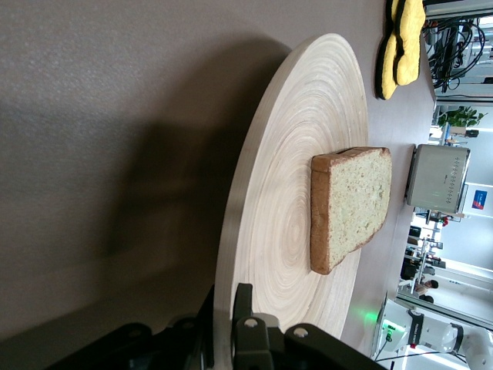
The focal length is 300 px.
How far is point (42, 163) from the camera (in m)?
0.104
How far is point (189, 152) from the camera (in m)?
0.163
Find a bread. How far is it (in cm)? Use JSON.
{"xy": [350, 196], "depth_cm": 29.1}
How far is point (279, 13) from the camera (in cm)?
21.1
